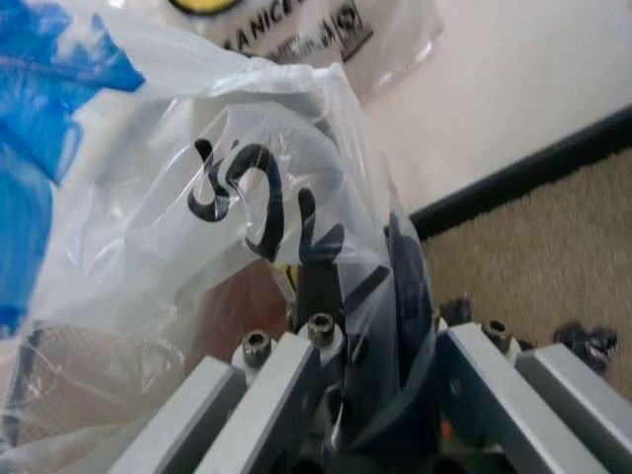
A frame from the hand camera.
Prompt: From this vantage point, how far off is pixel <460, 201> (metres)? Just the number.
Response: 0.468

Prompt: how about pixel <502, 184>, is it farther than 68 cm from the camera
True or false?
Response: False

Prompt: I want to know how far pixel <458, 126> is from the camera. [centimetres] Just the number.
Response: 39.8

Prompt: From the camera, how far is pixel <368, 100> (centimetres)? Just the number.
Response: 38.0

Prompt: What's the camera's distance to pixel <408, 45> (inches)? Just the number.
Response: 13.4

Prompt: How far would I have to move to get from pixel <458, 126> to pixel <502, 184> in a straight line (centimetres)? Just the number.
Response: 10.7

